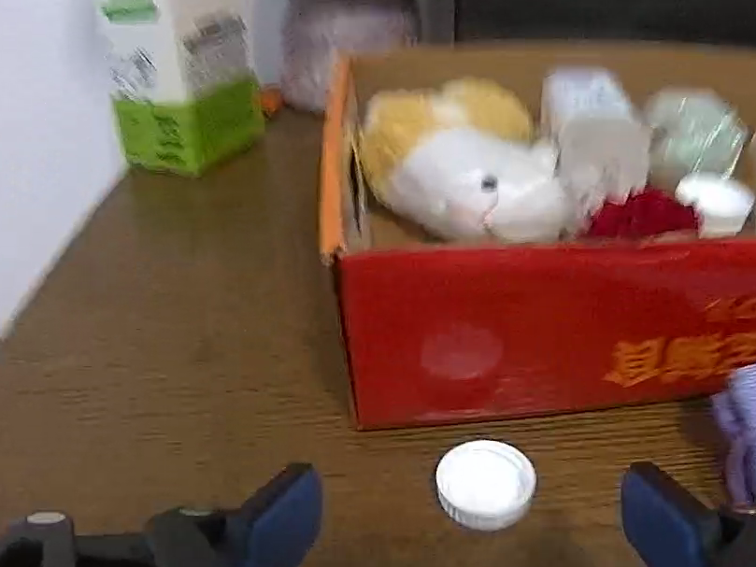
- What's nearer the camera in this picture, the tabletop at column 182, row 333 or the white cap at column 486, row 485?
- The white cap is nearer.
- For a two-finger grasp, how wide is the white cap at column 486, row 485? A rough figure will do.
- I'd estimate 31 mm.
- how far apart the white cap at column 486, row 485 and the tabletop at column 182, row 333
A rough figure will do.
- I get 149 mm.
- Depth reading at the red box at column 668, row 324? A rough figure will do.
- Depth: 217 mm.
